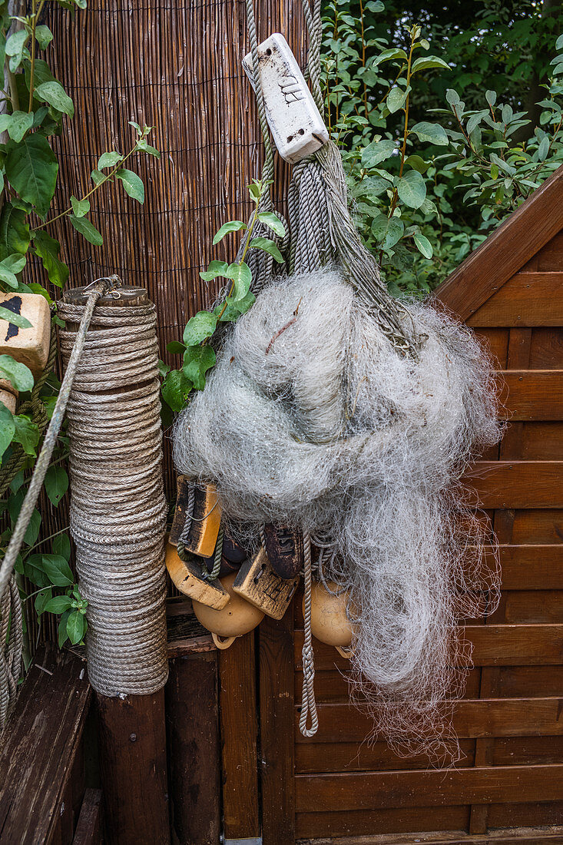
Q: What does the rope coil on post at (x=120, y=495) measure across? In meters, please. Just the number.
A: 0.16
Q: What is the maximum extent of the beige ball float at (x=331, y=617)? In meters, please. Just the number.
A: 0.15
Q: how wide the tangled white fishing net at (x=360, y=478) is? In meters, please. Just the number.
A: 0.50
Q: Actual length of the green leafy branch at (x=225, y=307), please. In meters, please. Just the number.
A: 0.44
Q: Report the longest visible dimension of the rope coil on post at (x=120, y=495). In meters, please. Just the number.
A: 0.70
